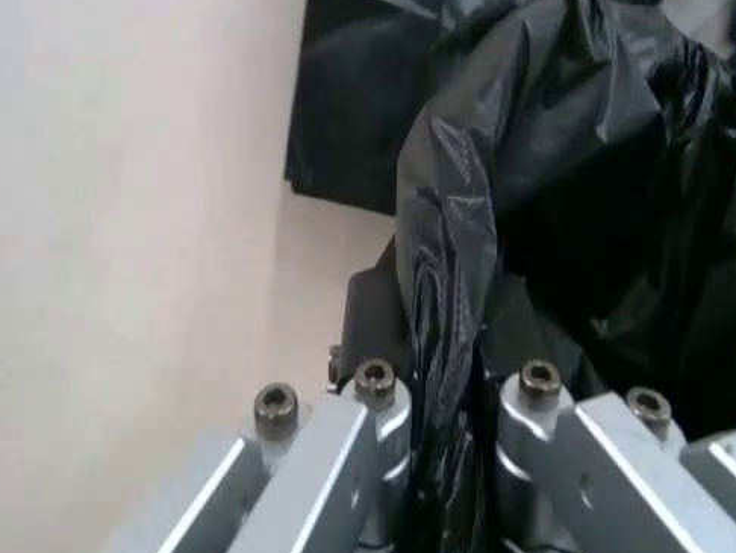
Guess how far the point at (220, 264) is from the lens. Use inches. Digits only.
17.7
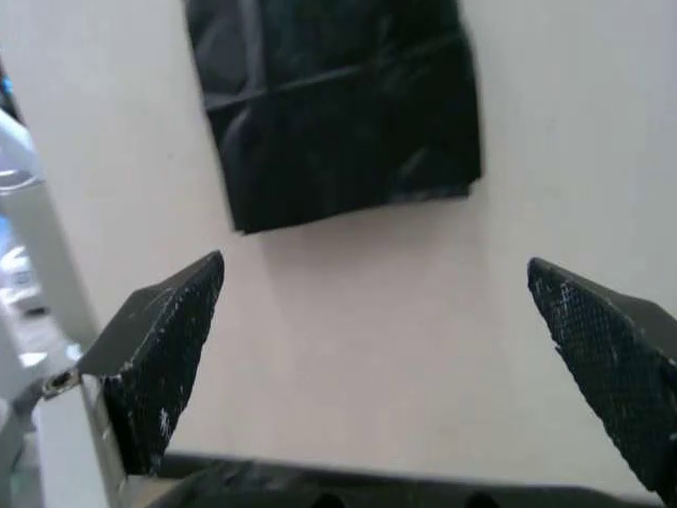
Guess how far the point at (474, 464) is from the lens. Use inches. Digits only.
20.0
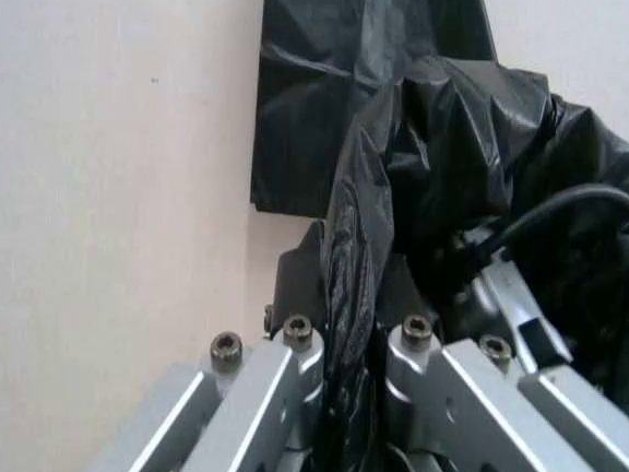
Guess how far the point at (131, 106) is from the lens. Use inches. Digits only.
15.6
